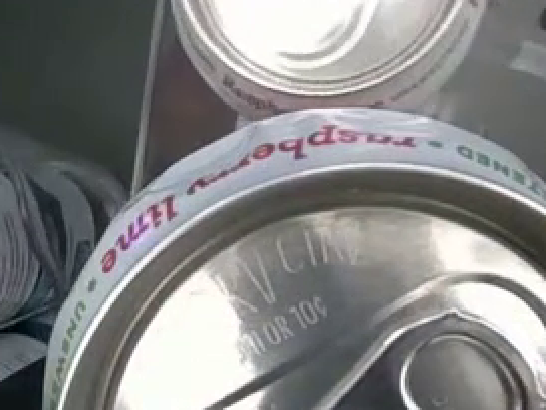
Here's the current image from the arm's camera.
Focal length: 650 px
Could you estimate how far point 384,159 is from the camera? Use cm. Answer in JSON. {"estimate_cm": 6.2}
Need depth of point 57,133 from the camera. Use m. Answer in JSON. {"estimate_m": 0.259}
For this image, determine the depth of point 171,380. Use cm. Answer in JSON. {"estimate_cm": 6.2}
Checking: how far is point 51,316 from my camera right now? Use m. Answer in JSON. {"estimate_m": 0.217}
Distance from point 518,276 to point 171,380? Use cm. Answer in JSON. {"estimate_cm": 3.5}
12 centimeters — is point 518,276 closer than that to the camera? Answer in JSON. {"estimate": true}
